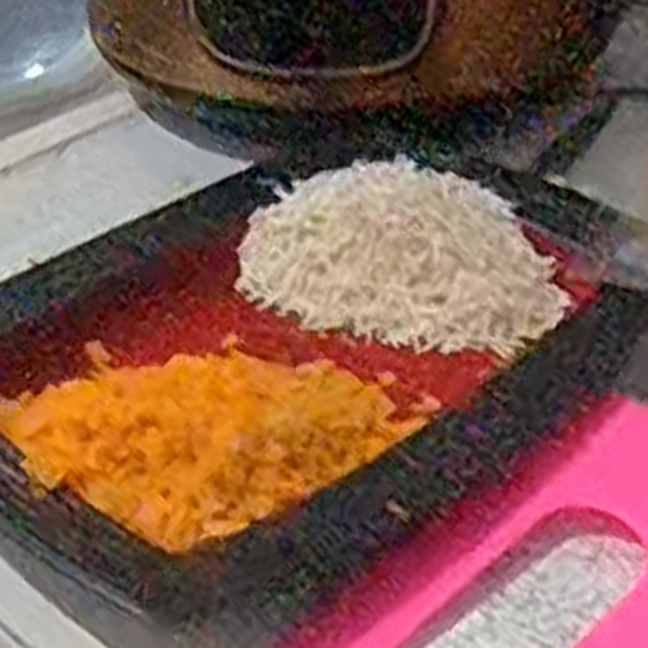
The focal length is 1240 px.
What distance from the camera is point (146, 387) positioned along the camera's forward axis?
14.09 inches

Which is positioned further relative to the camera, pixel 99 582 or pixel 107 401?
pixel 107 401

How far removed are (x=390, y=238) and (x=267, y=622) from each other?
168mm

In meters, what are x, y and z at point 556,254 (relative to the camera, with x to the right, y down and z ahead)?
(0.082, -0.025, 0.454)

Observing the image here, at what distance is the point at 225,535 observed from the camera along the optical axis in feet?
1.085

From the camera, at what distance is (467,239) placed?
445 millimetres

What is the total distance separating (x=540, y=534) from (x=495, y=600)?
0.025 m

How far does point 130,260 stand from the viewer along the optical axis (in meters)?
0.445

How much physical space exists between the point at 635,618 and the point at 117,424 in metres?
0.142

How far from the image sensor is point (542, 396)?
39.1cm

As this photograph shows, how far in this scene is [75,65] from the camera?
797mm

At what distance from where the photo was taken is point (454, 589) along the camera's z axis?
33.7 centimetres

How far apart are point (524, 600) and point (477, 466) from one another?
0.140 feet

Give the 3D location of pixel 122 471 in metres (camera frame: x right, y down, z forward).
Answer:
(-0.055, 0.040, 0.339)

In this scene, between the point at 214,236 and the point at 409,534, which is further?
the point at 214,236

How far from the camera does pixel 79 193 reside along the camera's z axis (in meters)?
0.560

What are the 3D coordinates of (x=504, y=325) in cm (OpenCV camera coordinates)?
(6.0, 0.0, 43.1)

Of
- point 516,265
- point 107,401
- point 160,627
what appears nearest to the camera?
point 160,627

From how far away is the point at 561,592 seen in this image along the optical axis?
1.119 feet

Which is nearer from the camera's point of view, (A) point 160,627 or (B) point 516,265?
(A) point 160,627

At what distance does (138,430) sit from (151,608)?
5.1cm

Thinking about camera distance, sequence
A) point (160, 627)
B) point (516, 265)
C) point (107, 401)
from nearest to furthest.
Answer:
point (160, 627), point (107, 401), point (516, 265)

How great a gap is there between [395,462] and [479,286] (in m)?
0.099
